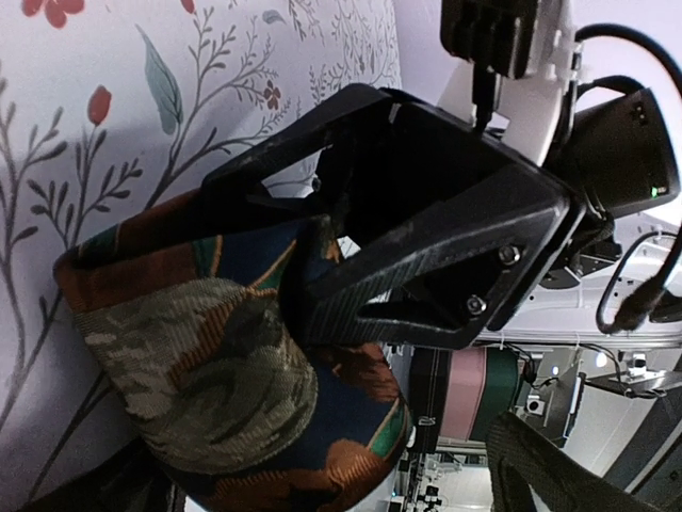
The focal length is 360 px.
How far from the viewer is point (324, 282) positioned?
2.92 inches

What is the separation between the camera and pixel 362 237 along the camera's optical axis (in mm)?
161

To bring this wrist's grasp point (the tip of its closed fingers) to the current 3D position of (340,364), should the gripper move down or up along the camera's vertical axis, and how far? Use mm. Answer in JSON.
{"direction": "up", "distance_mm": 24}

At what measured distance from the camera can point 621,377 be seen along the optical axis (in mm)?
631

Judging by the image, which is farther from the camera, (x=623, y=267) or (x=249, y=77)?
(x=623, y=267)

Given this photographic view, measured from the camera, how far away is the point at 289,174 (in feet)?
0.55

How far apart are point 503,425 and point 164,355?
0.09m

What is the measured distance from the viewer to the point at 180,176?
9.8 centimetres

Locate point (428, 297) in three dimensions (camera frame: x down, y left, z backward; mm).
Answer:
(16, -31, -120)

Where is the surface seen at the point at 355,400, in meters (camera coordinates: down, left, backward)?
(0.035, -0.004, -0.079)

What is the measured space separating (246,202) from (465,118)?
3.54 inches

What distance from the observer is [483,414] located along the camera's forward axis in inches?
29.39

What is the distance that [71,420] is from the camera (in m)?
0.06

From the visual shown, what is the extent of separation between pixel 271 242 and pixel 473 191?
0.06 m

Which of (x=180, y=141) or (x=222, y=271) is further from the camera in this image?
(x=180, y=141)

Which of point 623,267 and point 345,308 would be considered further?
point 623,267

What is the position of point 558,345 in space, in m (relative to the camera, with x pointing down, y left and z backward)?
(0.215, -0.504, -0.706)

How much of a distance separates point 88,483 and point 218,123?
0.11 meters

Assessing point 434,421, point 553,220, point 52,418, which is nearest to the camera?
point 52,418

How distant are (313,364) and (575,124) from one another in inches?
6.58

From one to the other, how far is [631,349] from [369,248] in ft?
3.01

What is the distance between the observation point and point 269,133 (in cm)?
14.7

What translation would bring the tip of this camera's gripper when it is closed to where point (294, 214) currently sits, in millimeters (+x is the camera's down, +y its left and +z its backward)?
(-64, 16, -34)

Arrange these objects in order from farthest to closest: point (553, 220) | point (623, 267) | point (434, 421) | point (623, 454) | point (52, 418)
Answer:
point (623, 454) > point (434, 421) > point (623, 267) > point (553, 220) > point (52, 418)

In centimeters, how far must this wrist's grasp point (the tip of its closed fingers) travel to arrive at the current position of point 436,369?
69.1

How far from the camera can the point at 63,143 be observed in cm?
6.0

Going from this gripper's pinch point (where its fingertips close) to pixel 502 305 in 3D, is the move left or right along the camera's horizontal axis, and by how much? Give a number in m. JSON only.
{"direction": "right", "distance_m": 0.061}
